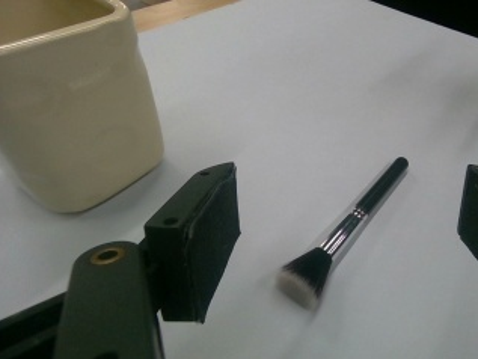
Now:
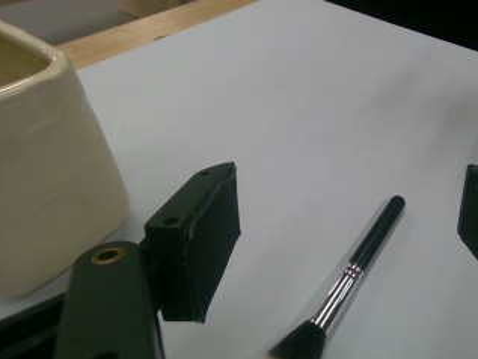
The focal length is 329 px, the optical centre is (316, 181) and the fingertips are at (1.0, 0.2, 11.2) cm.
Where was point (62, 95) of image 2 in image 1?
[123, 38]
